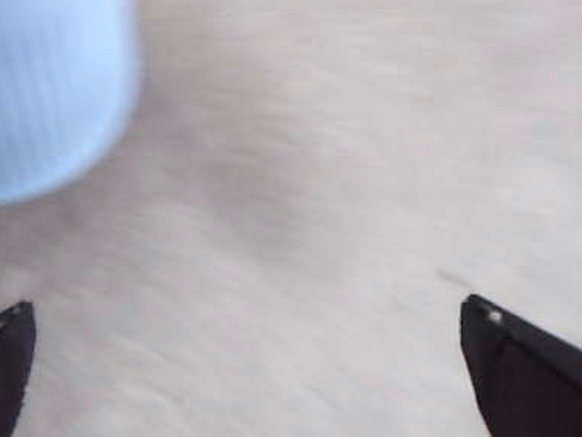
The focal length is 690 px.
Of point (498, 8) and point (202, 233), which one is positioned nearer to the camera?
point (202, 233)

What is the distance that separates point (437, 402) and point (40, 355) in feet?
0.466

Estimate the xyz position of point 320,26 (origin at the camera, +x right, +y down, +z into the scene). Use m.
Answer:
(0.012, -0.076, 0.274)

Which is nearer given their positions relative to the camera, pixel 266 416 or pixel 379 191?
pixel 266 416

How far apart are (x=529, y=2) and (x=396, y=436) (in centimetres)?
19.2

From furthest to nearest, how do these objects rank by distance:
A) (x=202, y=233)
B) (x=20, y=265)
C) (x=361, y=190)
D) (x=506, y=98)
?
(x=506, y=98), (x=361, y=190), (x=202, y=233), (x=20, y=265)

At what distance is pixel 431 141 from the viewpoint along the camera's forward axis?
11.05 inches

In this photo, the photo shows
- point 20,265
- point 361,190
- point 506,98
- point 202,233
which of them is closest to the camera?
point 20,265

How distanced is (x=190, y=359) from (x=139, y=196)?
0.193 ft

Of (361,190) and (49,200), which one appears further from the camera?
(361,190)

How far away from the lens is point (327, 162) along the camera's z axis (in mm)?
265

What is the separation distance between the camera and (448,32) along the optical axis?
29.2cm

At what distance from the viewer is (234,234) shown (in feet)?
0.815

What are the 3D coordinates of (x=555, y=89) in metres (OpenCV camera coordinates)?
(0.113, -0.056, 0.304)

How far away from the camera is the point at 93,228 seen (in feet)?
0.766

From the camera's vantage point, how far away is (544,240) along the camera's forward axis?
0.289 meters

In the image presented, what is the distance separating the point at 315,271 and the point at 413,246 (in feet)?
0.136

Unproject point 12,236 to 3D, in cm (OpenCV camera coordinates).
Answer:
(-9.2, 0.6, 22.5)

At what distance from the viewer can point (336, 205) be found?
10.35 inches

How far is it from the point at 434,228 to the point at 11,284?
0.513 feet

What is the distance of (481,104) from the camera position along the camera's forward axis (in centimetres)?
29.1

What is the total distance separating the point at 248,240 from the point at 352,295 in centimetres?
4.4

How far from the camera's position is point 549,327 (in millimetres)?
283
